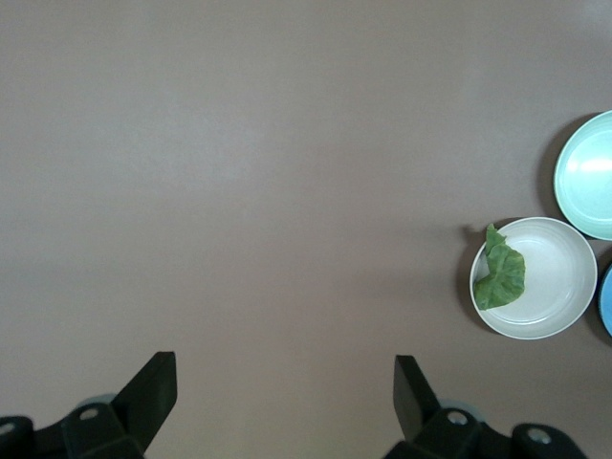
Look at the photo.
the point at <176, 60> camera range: 57.1 cm
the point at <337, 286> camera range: 61.4 cm
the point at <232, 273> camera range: 61.6 cm
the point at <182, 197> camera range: 60.1 cm
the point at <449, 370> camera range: 62.8 cm
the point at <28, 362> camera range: 64.7 cm
